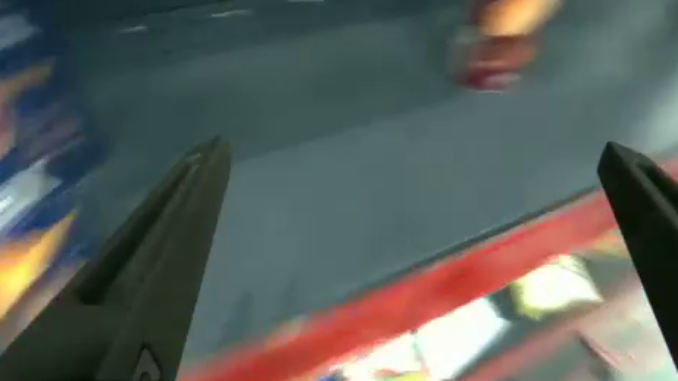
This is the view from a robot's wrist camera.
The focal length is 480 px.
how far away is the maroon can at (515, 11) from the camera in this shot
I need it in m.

0.382 meters.

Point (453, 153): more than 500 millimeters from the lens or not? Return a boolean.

False

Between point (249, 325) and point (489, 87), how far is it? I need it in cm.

30.2 centimeters.

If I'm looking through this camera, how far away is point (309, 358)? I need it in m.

0.295 meters.

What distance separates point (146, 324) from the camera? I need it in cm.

8.2 centimeters.

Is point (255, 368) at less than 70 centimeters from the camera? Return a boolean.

True

